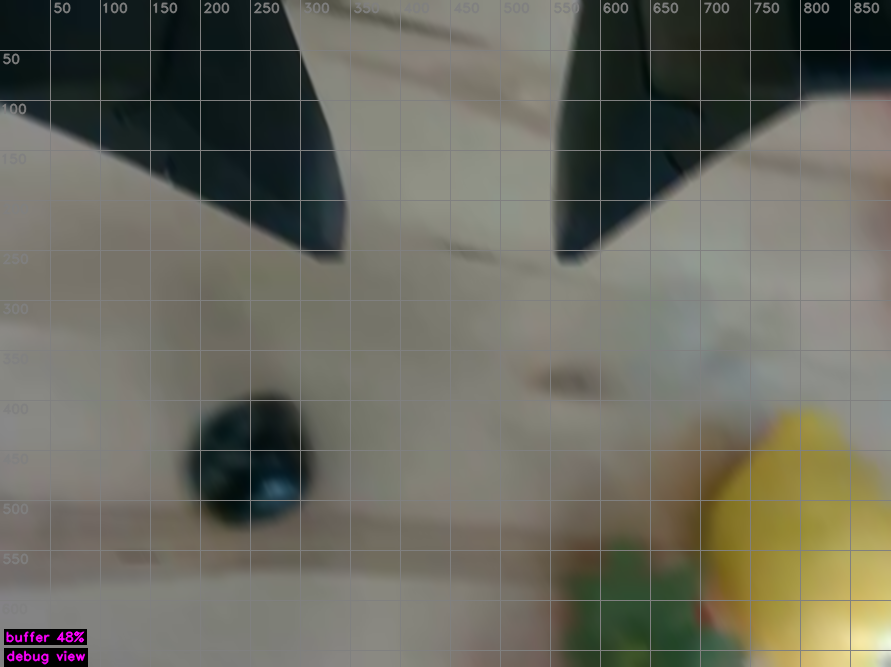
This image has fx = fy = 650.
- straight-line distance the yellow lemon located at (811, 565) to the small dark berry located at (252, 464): 12 cm.
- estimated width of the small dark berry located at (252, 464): 2 cm.
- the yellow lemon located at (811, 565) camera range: 14 cm.
